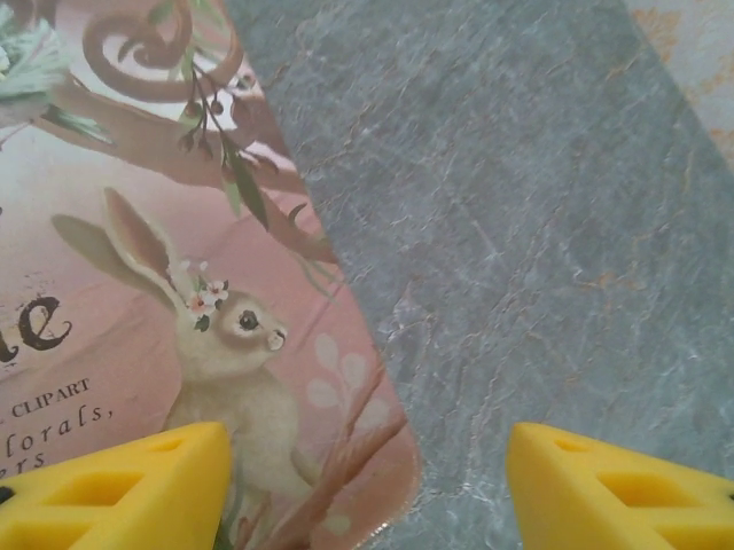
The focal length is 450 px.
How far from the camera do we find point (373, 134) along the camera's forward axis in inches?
9.54

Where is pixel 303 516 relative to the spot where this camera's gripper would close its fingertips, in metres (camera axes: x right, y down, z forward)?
(-0.014, 0.018, 0.005)

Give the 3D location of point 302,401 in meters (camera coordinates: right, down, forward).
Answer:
(-0.014, 0.029, 0.105)

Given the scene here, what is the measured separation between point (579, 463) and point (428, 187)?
19.1cm

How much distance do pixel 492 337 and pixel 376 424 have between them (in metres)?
0.141

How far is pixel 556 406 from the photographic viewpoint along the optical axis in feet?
0.782

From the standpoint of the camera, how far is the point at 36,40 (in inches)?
4.14

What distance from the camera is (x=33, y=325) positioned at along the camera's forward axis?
0.294 feet

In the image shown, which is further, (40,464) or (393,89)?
(393,89)

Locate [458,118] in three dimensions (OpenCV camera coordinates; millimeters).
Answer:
(58, -95, 270)

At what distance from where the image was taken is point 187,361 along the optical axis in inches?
3.86

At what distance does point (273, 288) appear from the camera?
110 mm

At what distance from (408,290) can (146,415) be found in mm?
150

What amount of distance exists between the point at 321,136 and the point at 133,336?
161 millimetres

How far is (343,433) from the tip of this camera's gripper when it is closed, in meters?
0.014

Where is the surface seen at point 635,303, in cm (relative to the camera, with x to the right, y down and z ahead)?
(17.4, 1.7, 28.4)

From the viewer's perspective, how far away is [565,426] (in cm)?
23.7

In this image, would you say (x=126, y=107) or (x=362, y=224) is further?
(x=362, y=224)

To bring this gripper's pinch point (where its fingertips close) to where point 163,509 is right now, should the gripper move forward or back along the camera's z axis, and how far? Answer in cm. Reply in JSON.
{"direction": "back", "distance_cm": 2.8}

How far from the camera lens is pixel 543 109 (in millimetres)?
302

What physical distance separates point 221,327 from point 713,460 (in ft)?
1.030

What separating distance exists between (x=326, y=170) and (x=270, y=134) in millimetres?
105

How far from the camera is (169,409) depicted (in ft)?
0.309

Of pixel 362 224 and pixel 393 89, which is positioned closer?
pixel 362 224

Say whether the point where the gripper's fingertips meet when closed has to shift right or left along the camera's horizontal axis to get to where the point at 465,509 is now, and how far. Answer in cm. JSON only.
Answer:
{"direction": "right", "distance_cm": 4.6}

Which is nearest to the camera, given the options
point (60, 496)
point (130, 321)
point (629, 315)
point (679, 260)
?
point (60, 496)

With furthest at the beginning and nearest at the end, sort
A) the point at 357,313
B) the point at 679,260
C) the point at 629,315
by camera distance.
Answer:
the point at 679,260 > the point at 629,315 > the point at 357,313
